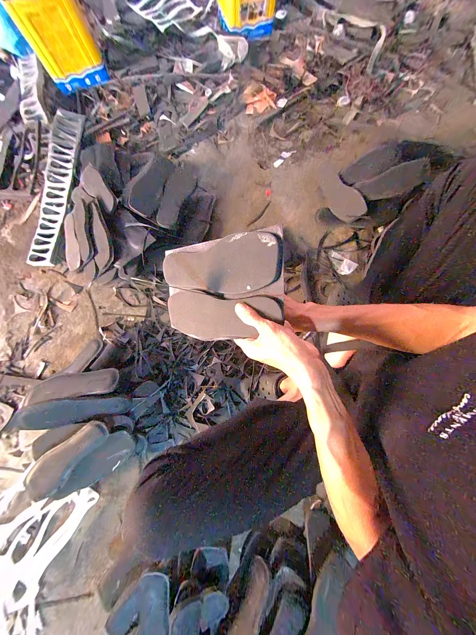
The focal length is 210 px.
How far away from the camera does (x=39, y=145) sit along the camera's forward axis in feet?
2.853

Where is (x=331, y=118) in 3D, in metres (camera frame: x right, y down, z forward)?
(0.431, -0.915, 0.956)

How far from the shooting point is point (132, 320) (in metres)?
0.718

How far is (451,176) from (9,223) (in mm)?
1563

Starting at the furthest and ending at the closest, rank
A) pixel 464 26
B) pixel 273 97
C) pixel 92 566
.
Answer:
pixel 464 26 → pixel 273 97 → pixel 92 566

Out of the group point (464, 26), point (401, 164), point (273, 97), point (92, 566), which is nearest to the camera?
point (92, 566)

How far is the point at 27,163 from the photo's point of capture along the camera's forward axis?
34.78 inches

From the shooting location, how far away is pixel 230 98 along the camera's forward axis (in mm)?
929

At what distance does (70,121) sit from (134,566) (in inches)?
61.36

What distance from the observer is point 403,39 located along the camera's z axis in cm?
103.4

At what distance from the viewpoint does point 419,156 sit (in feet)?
2.243

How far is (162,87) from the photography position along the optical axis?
3.099ft

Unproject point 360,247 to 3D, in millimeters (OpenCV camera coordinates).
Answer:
(444, -253, 751)

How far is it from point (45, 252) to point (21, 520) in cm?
84.5

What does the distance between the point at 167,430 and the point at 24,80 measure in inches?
61.67

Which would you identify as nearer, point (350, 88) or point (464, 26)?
point (350, 88)

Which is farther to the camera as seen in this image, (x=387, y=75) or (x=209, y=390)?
(x=387, y=75)

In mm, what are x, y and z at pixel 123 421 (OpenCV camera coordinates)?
(-318, 289, 576)

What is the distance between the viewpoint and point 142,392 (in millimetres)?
599

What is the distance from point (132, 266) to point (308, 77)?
117.0cm

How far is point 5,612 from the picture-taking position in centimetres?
52.7

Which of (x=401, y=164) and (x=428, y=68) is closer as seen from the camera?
(x=401, y=164)

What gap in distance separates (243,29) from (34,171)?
1197 mm
